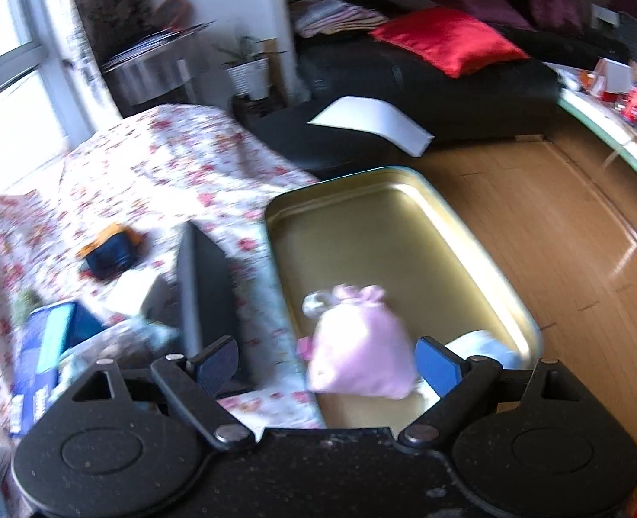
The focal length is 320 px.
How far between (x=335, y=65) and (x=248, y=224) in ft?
2.280

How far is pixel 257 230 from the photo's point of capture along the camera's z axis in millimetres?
366

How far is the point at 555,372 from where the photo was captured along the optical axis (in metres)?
0.075

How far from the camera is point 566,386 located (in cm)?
6.9

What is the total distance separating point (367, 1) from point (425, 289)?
1.861 meters

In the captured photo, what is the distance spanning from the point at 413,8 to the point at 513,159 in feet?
3.394

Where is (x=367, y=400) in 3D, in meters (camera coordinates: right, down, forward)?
(0.039, 0.112, 0.238)

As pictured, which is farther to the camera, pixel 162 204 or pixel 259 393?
pixel 162 204

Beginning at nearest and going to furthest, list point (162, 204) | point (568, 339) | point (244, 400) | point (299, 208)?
point (244, 400)
point (299, 208)
point (162, 204)
point (568, 339)

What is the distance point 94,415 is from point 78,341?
0.858 ft

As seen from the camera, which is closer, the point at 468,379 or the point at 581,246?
the point at 468,379

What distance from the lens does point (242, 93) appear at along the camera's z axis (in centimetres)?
94.6

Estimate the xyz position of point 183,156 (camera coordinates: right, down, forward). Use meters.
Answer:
(-0.225, -0.169, 0.486)

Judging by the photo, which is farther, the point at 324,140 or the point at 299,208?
the point at 324,140

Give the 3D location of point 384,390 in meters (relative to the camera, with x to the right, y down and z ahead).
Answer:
(0.047, 0.095, 0.215)

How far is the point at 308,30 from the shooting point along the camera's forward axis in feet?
3.120

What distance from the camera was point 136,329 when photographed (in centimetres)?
23.5

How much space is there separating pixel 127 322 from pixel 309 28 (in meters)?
1.133

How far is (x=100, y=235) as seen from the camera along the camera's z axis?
0.332m

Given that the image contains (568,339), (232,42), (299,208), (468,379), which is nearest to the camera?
(468,379)

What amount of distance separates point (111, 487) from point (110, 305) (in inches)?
11.82

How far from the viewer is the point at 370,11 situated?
0.960 m

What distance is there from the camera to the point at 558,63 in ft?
4.069
